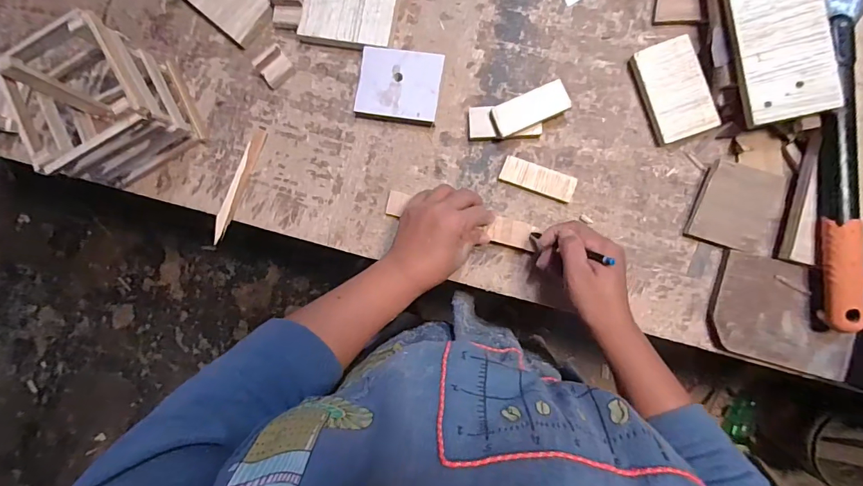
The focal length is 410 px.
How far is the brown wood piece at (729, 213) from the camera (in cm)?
45.5
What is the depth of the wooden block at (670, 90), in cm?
46.3
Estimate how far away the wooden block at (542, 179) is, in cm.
48.3
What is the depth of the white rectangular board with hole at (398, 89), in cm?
50.1
